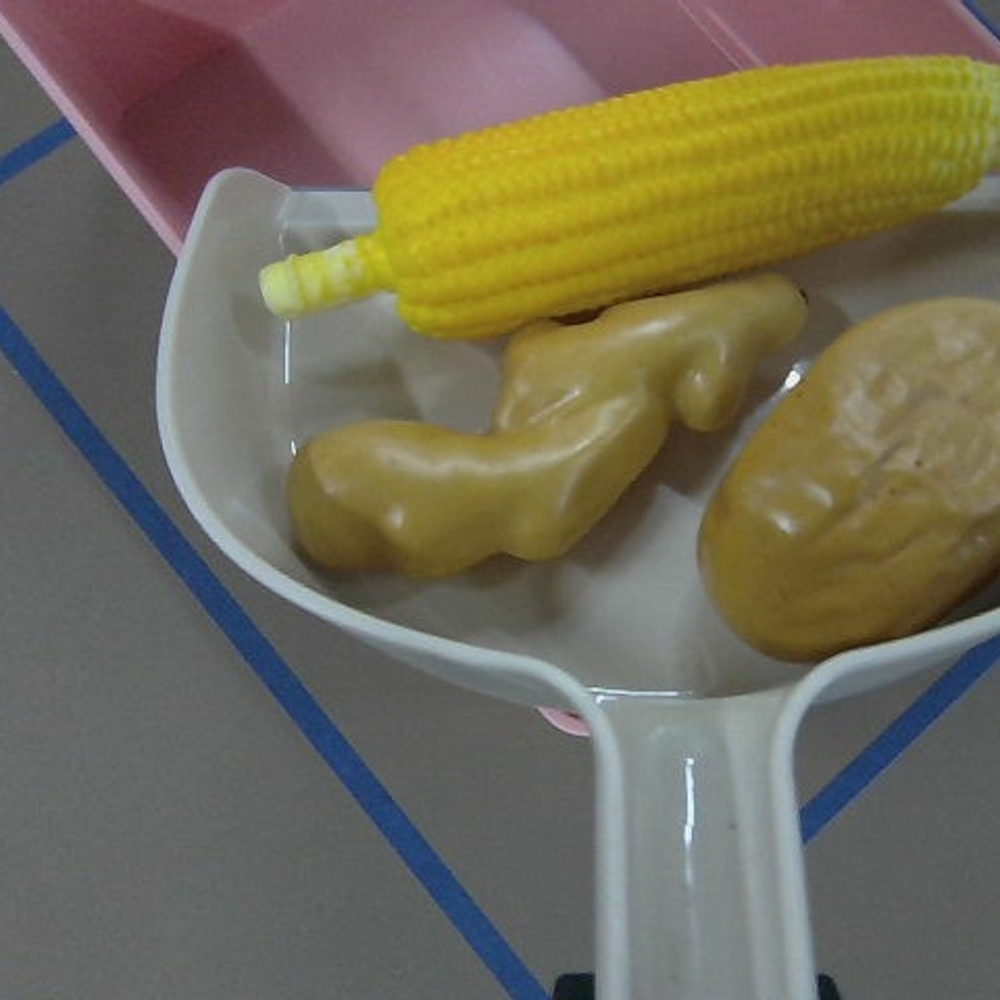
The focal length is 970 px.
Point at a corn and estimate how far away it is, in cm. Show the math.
Location: (617, 198)
Edge pixels: (648, 91), (696, 281)
Size in the image = √((696 − 648)² + (281 − 91)²) = 196 px
Physical size ≈ 4.2 cm
Distance from the camera = focal length × physical size ÷ size in the image = 970 × 4.2 ÷ 196 = 20.8 cm
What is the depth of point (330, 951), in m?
0.33
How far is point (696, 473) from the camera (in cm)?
22.0
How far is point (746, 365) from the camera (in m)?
0.21
